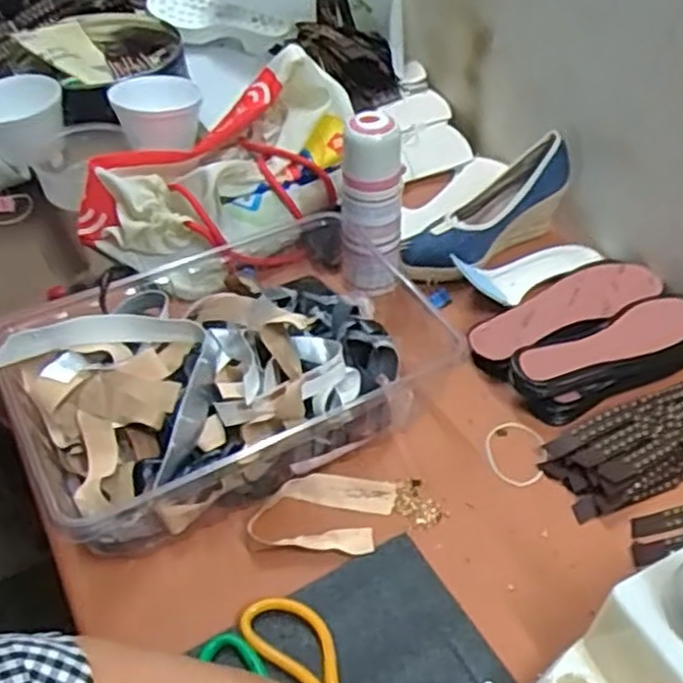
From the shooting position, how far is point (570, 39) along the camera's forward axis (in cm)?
81.2

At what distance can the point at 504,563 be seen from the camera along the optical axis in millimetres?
635

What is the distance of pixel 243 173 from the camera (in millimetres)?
874

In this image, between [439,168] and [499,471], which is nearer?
[499,471]

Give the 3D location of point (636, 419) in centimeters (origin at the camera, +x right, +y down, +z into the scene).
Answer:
(28.1, 7.4, 70.2)

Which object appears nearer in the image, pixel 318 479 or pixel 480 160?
pixel 318 479

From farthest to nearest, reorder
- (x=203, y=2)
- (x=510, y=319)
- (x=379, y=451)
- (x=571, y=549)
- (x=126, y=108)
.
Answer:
(x=203, y=2), (x=126, y=108), (x=510, y=319), (x=379, y=451), (x=571, y=549)

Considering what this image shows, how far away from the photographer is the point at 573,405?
730 millimetres

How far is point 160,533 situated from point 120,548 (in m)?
0.034

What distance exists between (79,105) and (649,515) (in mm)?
882

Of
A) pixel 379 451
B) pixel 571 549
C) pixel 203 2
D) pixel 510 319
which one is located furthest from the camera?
pixel 203 2

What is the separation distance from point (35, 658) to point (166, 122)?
0.812 metres

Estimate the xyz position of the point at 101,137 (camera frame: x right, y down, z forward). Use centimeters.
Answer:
(-32.1, -27.2, 103.9)

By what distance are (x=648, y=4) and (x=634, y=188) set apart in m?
0.194

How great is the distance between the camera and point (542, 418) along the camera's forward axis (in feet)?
2.410

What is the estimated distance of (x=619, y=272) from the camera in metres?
0.846

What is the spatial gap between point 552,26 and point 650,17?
0.113 metres

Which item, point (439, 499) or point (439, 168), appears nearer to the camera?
point (439, 499)

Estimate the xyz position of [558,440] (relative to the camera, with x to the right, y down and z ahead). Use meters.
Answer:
(0.206, 0.094, 0.705)

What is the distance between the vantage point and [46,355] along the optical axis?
0.686 m

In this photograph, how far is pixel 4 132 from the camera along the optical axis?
3.383ft

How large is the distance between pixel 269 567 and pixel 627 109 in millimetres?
598

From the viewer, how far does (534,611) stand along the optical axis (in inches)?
23.83
